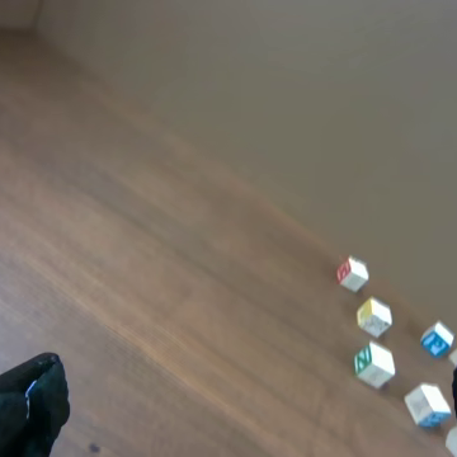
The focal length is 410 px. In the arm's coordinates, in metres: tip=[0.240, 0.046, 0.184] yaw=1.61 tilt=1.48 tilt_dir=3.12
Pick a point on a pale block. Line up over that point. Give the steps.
Pale block: at (373, 311)
Spot straight below the gripper: below the image
Offset right in the image ≈ 0.260 m
Offset up in the image ≈ 0.316 m
Image right, in the arm's axes = (cos(yaw), sin(yaw)) = (cos(1.61), sin(1.61)) = (-0.039, 0.999)
Image up, in the arm's axes = (-sin(yaw), cos(yaw)) = (-0.999, -0.039)
Move = offset right × image right + offset up × image up = 0.260 × (-0.039, 0.999) + 0.316 × (-0.999, -0.039) = (-0.326, 0.247) m
Goal = tip + move = (0.240, 0.046) + (-0.326, 0.247) = (-0.086, 0.293) m
Distance to move = √((-0.326)² + 0.247²) = 0.409 m
Lined up before the move (within 0.02 m)? 0.409 ≥ 0.02, so no
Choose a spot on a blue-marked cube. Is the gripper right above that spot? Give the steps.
Blue-marked cube: at (429, 410)
Spot straight below the gripper: below the image
Offset right in the image ≈ 0.307 m
Offset up in the image ≈ 0.198 m
Image right, in the arm's axes = (cos(yaw), sin(yaw)) = (cos(1.61), sin(1.61)) = (-0.039, 0.999)
Image up, in the arm's axes = (-sin(yaw), cos(yaw)) = (-0.999, -0.039)
Move = offset right × image right + offset up × image up = 0.307 × (-0.039, 0.999) + 0.198 × (-0.999, -0.039) = (-0.210, 0.299) m
Goal = tip + move = (0.240, 0.046) + (-0.210, 0.299) = (0.030, 0.345) m
Distance to move = √((-0.210)² + 0.299²) = 0.365 m
Lined up (within 0.02 m)? 0.365 ≥ 0.02, so no
